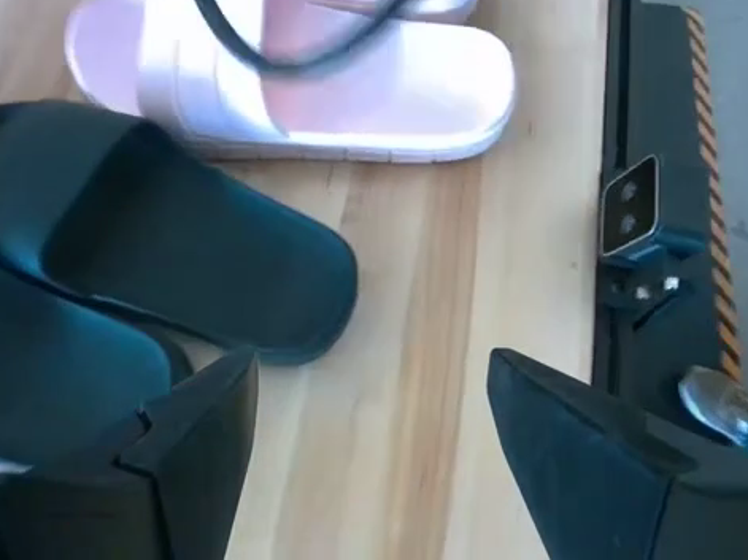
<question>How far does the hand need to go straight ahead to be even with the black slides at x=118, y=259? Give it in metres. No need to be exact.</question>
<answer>The black slides at x=118, y=259: 0.15 metres.</answer>
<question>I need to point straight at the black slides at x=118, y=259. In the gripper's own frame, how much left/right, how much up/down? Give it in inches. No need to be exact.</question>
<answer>Move the gripper 5 inches to the left and 1 inch down.</answer>
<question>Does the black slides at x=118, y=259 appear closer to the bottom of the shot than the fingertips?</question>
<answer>No.</answer>
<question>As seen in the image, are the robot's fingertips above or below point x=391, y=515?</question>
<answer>The robot's fingertips appear above point x=391, y=515 in the image.</answer>
